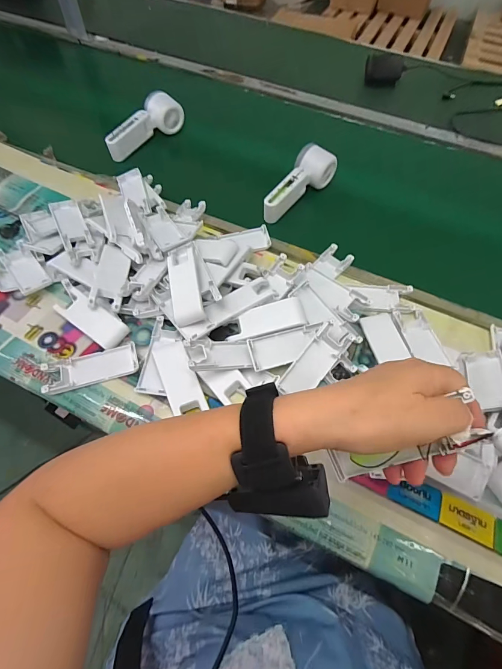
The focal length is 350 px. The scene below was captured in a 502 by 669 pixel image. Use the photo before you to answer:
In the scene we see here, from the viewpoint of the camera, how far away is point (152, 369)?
408mm

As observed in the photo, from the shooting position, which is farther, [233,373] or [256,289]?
[256,289]

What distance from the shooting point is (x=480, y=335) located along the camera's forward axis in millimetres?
451

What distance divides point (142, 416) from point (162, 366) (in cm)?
5.9

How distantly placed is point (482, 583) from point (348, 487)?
13.8 cm

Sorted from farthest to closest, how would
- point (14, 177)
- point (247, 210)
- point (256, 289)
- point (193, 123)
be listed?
point (247, 210), point (193, 123), point (14, 177), point (256, 289)

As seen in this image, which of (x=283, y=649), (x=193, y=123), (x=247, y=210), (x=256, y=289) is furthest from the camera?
(x=247, y=210)

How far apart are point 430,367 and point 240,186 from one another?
27.62 inches

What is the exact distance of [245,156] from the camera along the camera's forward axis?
77.6cm

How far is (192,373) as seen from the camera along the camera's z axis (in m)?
0.40

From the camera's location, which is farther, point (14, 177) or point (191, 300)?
point (14, 177)

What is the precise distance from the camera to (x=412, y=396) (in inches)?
8.00

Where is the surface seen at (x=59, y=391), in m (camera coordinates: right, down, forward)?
(-0.219, 0.065, 0.394)

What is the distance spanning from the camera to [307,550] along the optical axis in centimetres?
43.9

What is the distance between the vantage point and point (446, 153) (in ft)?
2.25

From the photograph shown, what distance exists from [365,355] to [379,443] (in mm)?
251

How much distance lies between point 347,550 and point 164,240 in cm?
42.7

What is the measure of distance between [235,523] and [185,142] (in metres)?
0.71

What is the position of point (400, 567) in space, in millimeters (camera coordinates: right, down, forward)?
(139, 217, 322)

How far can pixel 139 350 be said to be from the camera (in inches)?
16.94

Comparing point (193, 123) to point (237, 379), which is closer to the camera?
point (237, 379)

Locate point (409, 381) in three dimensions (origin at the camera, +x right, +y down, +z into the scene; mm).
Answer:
(95, 28, 208)

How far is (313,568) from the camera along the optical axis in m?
0.45
